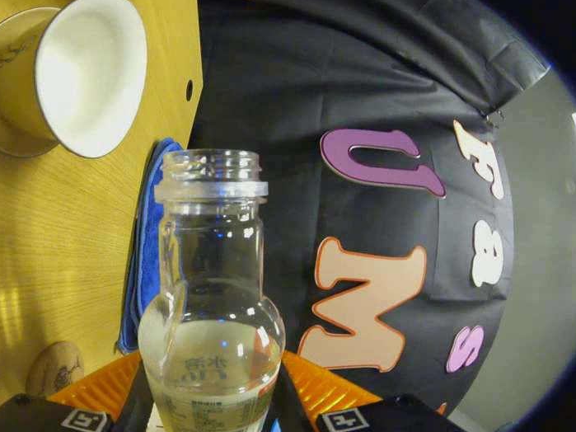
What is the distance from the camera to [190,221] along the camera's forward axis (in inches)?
3.28

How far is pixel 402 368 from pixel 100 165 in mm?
895

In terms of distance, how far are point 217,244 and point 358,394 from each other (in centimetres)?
9.6

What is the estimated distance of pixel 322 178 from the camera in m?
0.679

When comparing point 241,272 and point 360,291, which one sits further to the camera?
point 360,291

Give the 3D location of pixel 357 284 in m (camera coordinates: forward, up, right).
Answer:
(0.623, -0.187, 0.180)

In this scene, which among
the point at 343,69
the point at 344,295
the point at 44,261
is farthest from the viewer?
the point at 343,69

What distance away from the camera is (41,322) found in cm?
12.1

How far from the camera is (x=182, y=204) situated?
0.083 m

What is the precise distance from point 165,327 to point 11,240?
13.2 centimetres

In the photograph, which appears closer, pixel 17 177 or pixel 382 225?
pixel 17 177

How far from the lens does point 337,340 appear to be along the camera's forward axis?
23.10 inches

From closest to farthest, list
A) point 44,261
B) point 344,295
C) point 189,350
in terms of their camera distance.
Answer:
point 189,350 < point 44,261 < point 344,295

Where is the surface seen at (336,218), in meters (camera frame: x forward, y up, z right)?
(0.651, -0.007, 0.123)

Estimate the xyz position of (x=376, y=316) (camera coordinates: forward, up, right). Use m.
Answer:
(0.621, -0.286, 0.247)

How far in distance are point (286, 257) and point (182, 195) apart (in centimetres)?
53.8

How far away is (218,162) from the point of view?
0.084 meters

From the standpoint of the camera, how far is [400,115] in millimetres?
841

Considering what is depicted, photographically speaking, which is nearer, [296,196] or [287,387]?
[287,387]

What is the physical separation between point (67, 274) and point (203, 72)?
31.24 inches

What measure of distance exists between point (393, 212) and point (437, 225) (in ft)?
0.602

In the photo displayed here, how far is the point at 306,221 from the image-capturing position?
24.98 inches

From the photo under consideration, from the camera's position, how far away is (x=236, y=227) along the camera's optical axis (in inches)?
3.49
